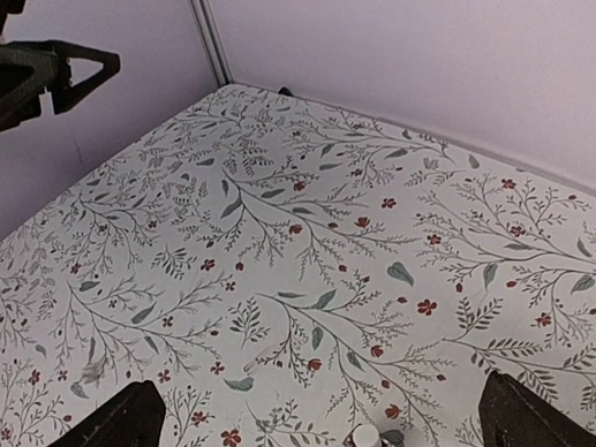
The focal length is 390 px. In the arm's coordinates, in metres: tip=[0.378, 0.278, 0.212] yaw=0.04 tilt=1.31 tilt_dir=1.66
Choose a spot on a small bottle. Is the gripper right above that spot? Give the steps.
Small bottle: pixel (367, 446)
Where the gripper would land: below the picture
Offset right in the picture ~ 0.003 m
Offset up in the picture ~ 0.023 m
Picture right, in the arm's axes = (cos(yaw), sin(yaw)) = (cos(0.04), sin(0.04)) = (0.999, 0.040)
Picture up, in the arm's axes = (-sin(yaw), cos(yaw)) = (-0.040, 0.999)
Move = offset right * picture right + offset up * picture up = 0.003 * (0.999, 0.040) + 0.023 * (-0.040, 0.999) = (0.002, 0.023) m
New position = tip + move = (0.378, 0.278) + (0.002, 0.023) = (0.380, 0.301) m
Length of the move = sqrt(0.002**2 + 0.023**2) = 0.023 m
Lined up (within 0.02 m)? 0.023 >= 0.02, so no
